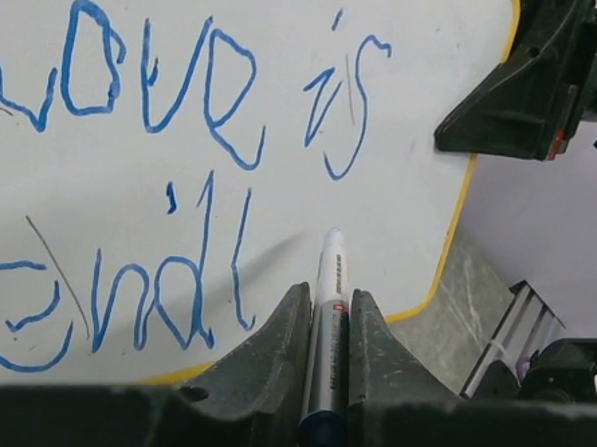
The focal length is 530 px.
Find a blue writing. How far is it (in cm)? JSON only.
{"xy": [83, 6], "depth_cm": 16.1}
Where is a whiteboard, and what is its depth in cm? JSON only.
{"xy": [176, 94], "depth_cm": 19.1}
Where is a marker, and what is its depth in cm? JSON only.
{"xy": [322, 430], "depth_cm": 9.2}
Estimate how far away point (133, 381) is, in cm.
22.5
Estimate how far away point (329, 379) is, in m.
0.102
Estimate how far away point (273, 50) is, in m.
0.211
